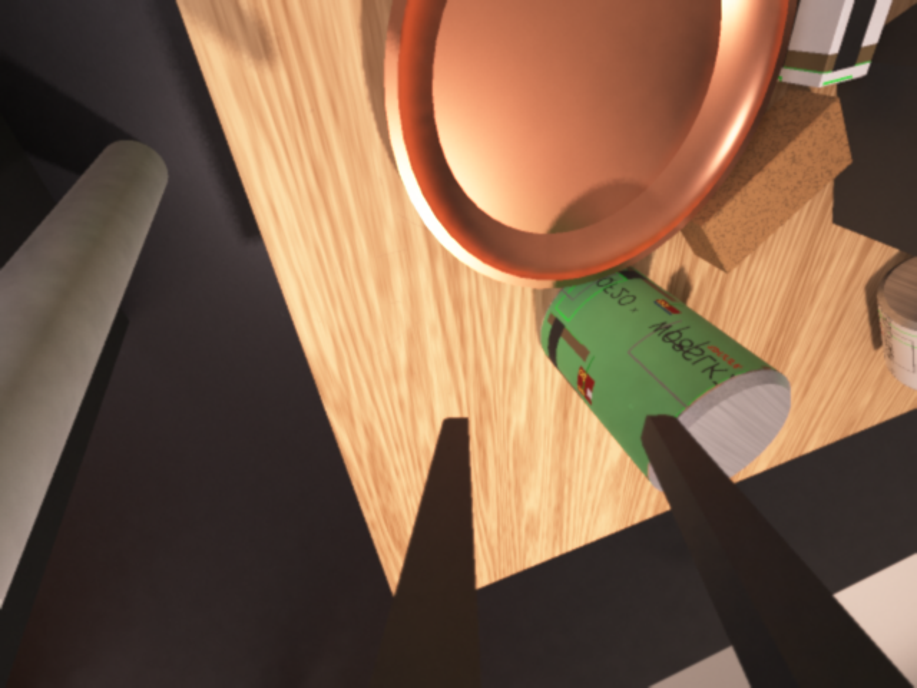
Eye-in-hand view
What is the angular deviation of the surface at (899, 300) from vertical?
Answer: 0 degrees
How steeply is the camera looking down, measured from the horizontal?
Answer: 49 degrees
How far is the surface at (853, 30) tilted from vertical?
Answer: 90 degrees
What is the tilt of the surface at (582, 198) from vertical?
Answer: 90 degrees
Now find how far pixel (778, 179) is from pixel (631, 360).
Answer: 128 mm
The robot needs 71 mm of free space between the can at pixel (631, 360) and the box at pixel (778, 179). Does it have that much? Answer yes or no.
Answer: no
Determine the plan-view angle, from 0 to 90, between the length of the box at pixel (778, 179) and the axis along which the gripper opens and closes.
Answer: 43 degrees
